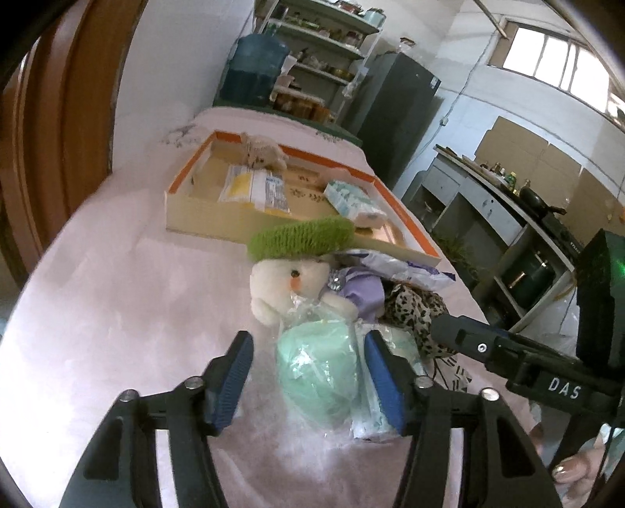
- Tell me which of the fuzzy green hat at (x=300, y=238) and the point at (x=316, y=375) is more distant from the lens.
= fuzzy green hat
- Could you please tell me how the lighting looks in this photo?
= The room is brightly lit, with the window at the upper right looking washed out.
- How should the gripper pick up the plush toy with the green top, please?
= Gently, around its soft body.
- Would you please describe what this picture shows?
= A black two-fingered gripper with blue pads reaches toward plush toys and plastic-wrapped items beside an open cardboard box on a pink-covered table, with a kitchen counter and shelves behind.
